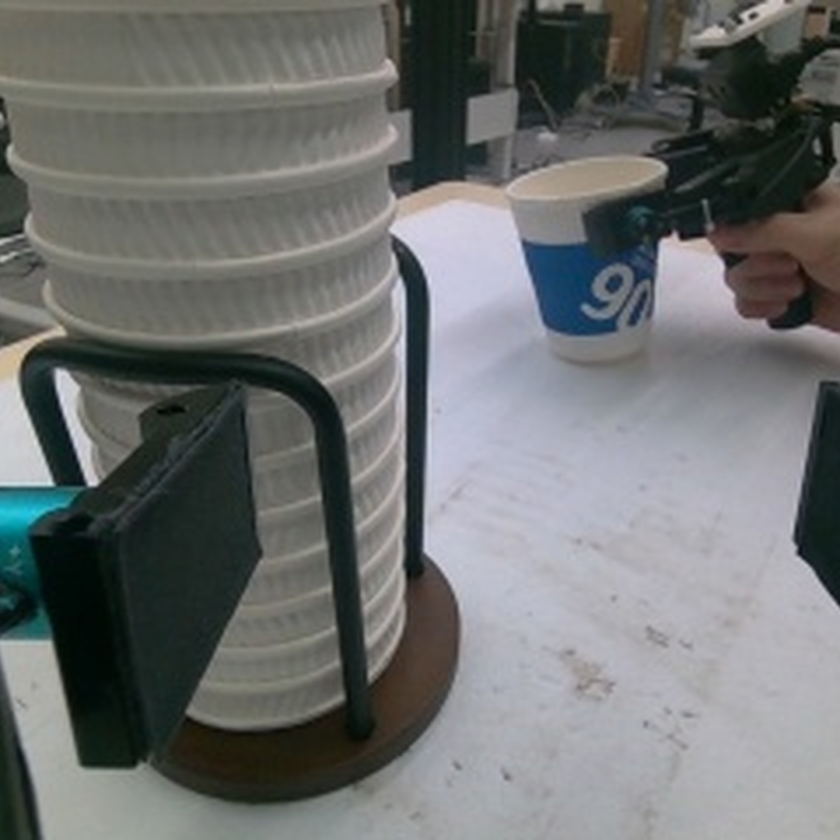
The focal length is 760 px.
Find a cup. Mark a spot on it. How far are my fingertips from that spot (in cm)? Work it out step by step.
Where the fingertips would meet: pixel (527, 469), depth ≈ 11.4 cm
Cup: pixel (593, 292), depth ≈ 38.9 cm
Forward = object depth - fingertip depth = 38.9 - 11.4 = 27.5 cm
Right of the fingertips ≈ 5.7 cm
Down from the fingertips ≈ -7.2 cm
Total distance = √(forward² + right² + down²) = √(27.5² + 5.7² + (-7.2)²) = 29.0 cm
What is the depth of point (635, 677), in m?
0.241
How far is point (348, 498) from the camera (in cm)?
16.6
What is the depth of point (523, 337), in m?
0.448
